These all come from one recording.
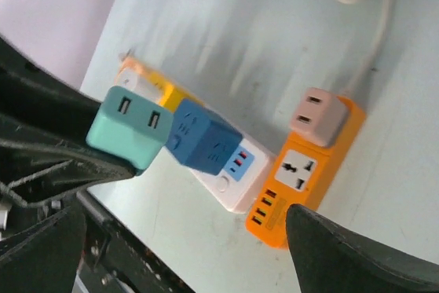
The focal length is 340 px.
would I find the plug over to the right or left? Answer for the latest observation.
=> left
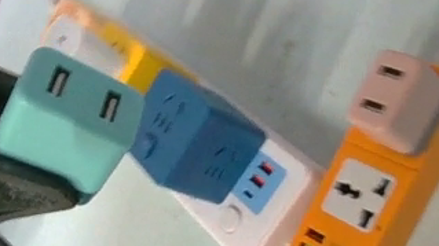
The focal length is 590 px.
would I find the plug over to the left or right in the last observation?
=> left
